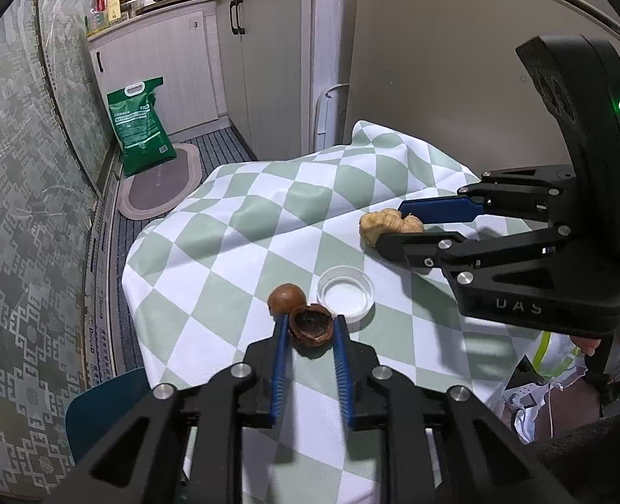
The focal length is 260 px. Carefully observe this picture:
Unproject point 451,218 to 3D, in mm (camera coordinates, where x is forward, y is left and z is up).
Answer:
(149, -91, 22)

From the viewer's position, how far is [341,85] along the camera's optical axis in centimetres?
42.0

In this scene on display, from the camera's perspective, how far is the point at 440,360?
11.0cm

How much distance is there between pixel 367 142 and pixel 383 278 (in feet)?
0.568

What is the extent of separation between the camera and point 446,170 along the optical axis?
20.0 centimetres

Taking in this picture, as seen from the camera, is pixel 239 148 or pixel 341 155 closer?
pixel 341 155

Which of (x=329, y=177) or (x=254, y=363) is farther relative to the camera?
(x=329, y=177)

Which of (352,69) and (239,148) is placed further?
(239,148)

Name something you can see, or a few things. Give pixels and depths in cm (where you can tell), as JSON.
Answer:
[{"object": "whole brown nut", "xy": [286, 298], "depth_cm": 12.5}, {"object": "ginger", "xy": [387, 225], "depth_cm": 14.4}, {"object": "beige wall", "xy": [431, 81], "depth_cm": 25.1}, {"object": "plastic bag", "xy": [555, 357]}, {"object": "empty brown nut shell", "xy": [311, 324], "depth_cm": 12.3}, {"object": "white bottle cap", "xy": [345, 292], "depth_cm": 13.6}]

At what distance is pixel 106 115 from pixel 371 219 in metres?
1.462

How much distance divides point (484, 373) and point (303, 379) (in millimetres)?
90

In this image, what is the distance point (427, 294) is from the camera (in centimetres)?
13.7

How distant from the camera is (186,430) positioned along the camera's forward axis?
0.060m

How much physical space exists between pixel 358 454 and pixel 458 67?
1.157 feet

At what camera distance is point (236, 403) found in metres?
0.064

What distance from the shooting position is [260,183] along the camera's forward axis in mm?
186

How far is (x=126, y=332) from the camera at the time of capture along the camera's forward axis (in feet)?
1.792

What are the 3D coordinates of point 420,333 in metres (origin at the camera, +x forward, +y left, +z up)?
(0.122, -0.057, -0.042)
